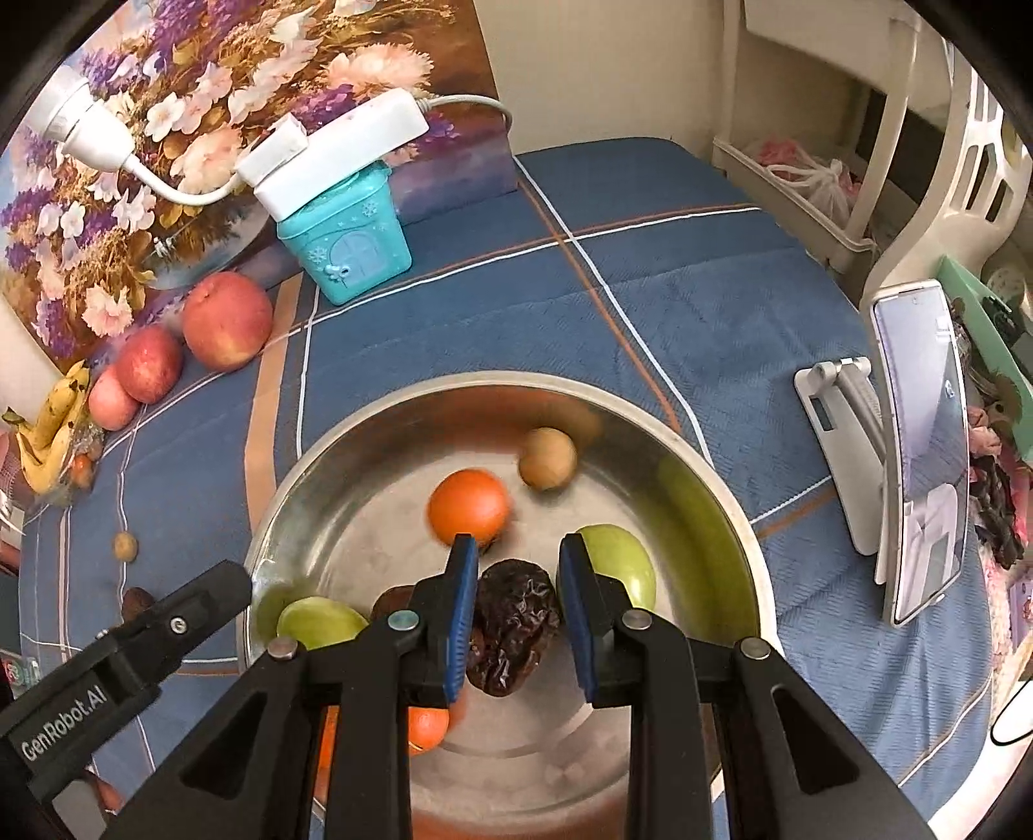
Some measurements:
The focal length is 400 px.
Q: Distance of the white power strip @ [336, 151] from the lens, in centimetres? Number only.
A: 17.1
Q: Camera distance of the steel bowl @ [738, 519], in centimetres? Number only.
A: 13.2
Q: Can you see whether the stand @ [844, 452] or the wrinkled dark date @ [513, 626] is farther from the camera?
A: stand
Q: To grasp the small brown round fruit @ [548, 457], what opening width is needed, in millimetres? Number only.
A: 26
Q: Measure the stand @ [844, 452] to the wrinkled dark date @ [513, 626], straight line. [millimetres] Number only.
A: 190
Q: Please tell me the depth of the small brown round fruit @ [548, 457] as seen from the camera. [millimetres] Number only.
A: 165
